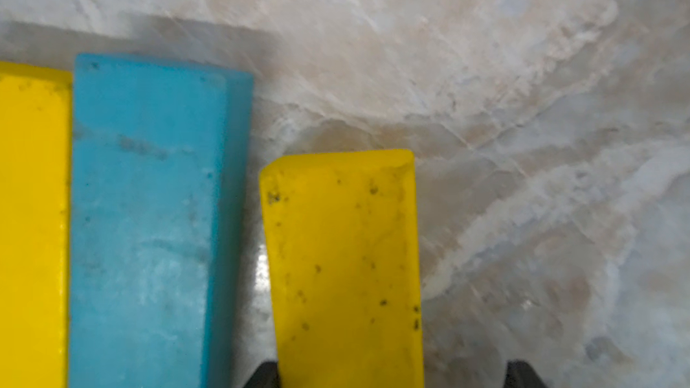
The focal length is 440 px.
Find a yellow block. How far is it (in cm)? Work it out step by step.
Pixel: (338, 202)
Endpoints: (277, 343), (420, 336)
Size in pixels = sqrt((420 - 277)^2 + (343 - 336)^2) = 143 px
True size ≈ 2.8 cm
Depth = focal length * true size / size in pixels = 440 * 2.8 / 143 = 8.6 cm
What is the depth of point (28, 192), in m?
0.084
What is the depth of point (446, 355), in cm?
10.2
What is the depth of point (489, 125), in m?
0.093
